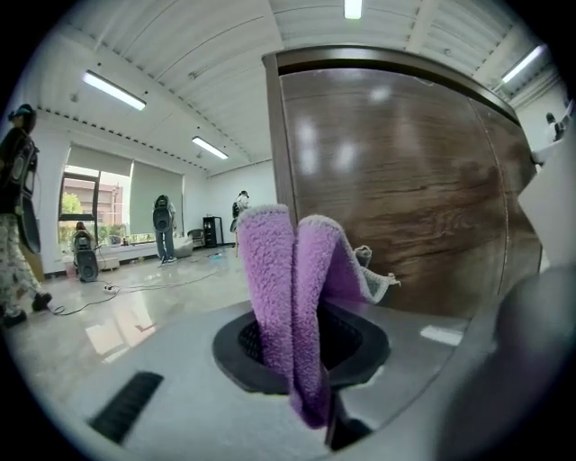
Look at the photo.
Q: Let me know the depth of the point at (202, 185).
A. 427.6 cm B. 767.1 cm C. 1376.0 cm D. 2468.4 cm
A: A
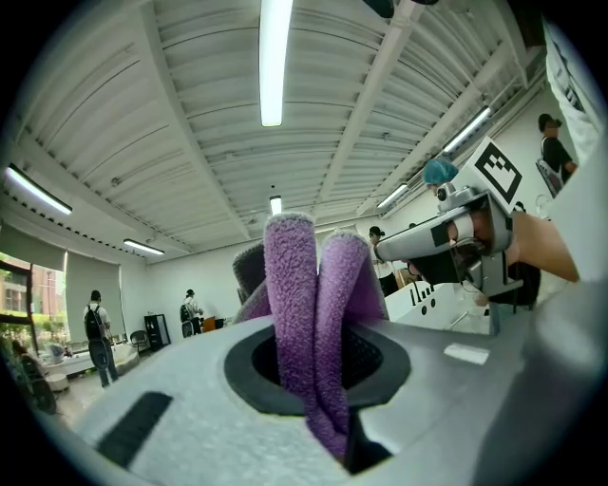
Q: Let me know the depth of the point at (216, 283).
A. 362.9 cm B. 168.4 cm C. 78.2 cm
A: A
